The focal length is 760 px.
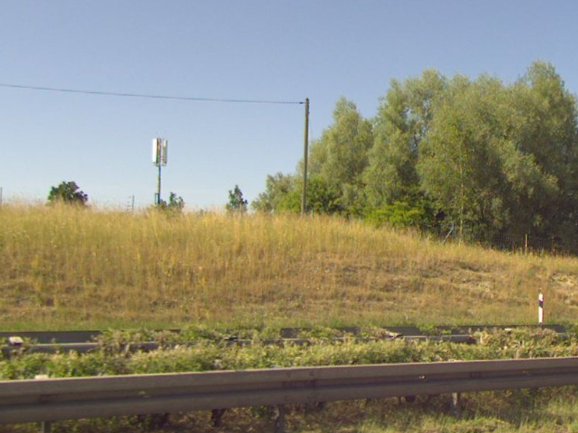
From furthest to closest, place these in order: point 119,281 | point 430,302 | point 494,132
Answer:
point 494,132
point 430,302
point 119,281

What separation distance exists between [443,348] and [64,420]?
3.75m

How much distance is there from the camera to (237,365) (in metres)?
6.46

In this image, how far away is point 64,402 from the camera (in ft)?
18.7

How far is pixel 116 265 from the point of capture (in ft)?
86.2

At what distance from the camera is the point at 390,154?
5450 centimetres

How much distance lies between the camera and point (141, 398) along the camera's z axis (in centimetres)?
589

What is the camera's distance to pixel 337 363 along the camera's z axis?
664 centimetres

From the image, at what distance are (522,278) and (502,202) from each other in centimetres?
1567

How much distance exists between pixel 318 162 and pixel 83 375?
53.5 m

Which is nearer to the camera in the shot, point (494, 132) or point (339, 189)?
point (494, 132)

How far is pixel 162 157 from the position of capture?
2902 inches

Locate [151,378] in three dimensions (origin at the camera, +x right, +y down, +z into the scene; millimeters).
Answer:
(-1043, 1196, 5889)

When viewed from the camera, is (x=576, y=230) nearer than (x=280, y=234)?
No

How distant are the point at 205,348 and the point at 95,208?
26.5m

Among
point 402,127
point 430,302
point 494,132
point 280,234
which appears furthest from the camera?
point 402,127

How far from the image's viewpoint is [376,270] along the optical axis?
30874 mm

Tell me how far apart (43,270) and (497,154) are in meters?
33.3

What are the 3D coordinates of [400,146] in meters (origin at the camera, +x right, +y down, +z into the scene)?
(7.83, -4.66, 53.44)

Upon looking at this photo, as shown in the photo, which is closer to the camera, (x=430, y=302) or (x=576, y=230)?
(x=430, y=302)

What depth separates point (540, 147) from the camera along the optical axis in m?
52.5

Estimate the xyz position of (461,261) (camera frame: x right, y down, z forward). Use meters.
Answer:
(7.93, 1.95, 34.46)

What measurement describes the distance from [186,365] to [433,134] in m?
44.9
